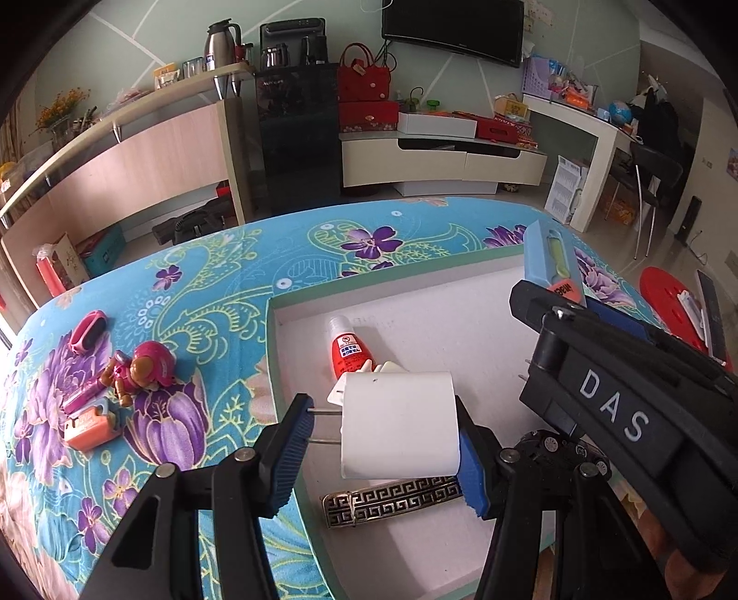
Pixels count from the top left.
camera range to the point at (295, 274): 0.273m
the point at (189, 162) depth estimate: 0.948m
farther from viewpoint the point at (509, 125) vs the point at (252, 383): The point at (509, 125)
